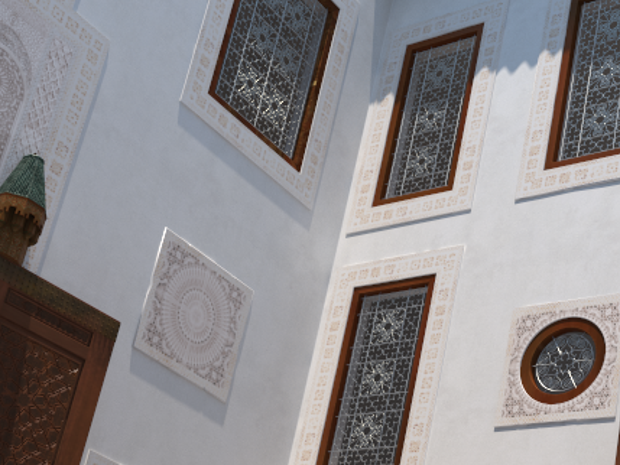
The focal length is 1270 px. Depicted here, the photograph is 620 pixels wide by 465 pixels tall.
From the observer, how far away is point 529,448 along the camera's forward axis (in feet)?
16.1

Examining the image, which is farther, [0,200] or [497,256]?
[497,256]

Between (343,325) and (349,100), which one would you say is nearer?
(343,325)

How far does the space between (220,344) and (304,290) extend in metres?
0.65

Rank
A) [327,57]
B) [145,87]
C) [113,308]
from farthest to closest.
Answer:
[327,57] → [145,87] → [113,308]

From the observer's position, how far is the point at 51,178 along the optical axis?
4966mm

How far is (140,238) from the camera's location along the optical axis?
5268 mm

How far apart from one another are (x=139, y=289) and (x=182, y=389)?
45 cm

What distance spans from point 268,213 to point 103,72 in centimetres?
103

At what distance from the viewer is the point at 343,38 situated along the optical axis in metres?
6.56

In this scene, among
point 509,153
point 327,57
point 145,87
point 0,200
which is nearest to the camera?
point 0,200

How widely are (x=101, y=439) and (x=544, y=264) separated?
6.45ft

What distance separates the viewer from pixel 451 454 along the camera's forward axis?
5.15 m

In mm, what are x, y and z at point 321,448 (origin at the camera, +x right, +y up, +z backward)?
(47, -963, -5629)

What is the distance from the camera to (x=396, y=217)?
240 inches

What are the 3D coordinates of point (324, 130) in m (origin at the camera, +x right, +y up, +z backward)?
(0.08, 0.48, -6.32)

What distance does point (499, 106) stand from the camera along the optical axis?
6.04 meters

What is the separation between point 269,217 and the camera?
590 cm

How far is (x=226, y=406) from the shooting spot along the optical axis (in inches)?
215

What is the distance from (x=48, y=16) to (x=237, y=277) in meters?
1.32

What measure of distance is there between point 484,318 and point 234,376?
3.66ft

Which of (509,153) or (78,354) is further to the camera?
(509,153)

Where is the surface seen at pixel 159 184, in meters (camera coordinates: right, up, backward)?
(-0.61, 0.19, -5.41)
